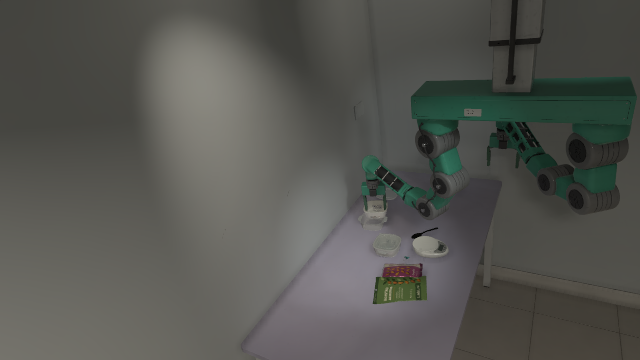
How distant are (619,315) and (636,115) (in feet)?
3.74

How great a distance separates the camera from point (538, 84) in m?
1.19

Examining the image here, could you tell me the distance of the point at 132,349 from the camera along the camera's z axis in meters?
1.08

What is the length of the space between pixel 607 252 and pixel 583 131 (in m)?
1.41

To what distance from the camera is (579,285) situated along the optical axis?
229.1cm

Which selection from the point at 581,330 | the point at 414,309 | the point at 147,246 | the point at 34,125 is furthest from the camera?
the point at 581,330

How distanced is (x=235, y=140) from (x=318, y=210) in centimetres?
67.7

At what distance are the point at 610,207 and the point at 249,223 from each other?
1182 millimetres

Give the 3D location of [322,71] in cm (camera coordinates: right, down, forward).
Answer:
(1.1, -49.6, 178.9)

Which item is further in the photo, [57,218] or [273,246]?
[273,246]

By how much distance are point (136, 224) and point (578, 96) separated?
4.063 feet

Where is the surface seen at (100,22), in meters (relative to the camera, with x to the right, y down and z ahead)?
(-0.512, -0.367, 0.913)

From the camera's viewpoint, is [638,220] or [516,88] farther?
[638,220]

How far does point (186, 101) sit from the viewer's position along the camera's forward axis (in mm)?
1149

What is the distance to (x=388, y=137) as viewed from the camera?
245.3 centimetres

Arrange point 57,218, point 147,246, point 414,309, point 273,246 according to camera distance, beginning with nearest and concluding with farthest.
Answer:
1. point 57,218
2. point 147,246
3. point 414,309
4. point 273,246

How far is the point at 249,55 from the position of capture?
1.36 m

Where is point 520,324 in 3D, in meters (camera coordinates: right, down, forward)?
(1.139, 0.821, 2.225)

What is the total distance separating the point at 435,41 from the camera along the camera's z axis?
6.700ft

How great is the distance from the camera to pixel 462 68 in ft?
6.70

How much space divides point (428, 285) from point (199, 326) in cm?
89.0

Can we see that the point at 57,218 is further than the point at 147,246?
No

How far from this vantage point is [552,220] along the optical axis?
2197mm
